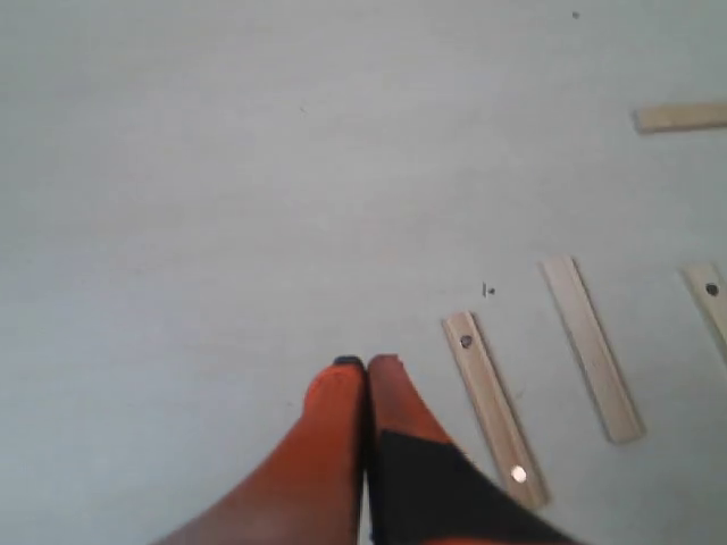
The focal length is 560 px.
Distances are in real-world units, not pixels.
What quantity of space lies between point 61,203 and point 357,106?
201 millimetres

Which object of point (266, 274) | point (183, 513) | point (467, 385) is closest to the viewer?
point (183, 513)

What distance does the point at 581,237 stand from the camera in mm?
359

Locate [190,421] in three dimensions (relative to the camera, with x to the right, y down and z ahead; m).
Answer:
(-0.093, 0.095, 0.307)

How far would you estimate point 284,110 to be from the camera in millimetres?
387

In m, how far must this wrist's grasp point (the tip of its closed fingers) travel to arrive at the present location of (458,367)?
0.215

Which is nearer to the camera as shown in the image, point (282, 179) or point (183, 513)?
point (183, 513)

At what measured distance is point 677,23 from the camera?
17.06 inches

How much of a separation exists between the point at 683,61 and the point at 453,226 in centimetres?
22.6

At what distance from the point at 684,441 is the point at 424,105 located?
261mm

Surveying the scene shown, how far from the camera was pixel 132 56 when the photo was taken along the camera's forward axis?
1.313 feet

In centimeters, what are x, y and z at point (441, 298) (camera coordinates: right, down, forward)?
(4.8, 3.1, 33.9)

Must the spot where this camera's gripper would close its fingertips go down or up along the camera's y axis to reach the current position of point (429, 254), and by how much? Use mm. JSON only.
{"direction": "up", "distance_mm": 27}

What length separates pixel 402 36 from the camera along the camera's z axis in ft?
1.369

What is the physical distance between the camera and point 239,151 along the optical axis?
37.3 cm

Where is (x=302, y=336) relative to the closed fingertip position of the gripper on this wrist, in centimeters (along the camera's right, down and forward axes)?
(-3.6, 2.0, 20.7)

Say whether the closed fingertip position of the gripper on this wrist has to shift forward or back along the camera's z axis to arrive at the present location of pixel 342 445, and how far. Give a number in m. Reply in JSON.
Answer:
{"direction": "back", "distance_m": 0.038}

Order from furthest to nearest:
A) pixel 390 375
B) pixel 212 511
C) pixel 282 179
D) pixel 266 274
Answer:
pixel 282 179 > pixel 266 274 > pixel 390 375 > pixel 212 511

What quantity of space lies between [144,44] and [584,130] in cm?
31.7

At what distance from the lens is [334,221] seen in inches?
14.00

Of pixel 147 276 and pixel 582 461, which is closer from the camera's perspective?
pixel 582 461

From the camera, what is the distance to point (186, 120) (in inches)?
14.99

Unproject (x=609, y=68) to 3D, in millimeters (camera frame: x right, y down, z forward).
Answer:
(181, -131, 413)

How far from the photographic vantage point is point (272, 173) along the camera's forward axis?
36.8 cm

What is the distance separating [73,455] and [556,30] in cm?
42.5

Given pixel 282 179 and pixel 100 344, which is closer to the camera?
pixel 100 344

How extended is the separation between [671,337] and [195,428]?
0.280 meters
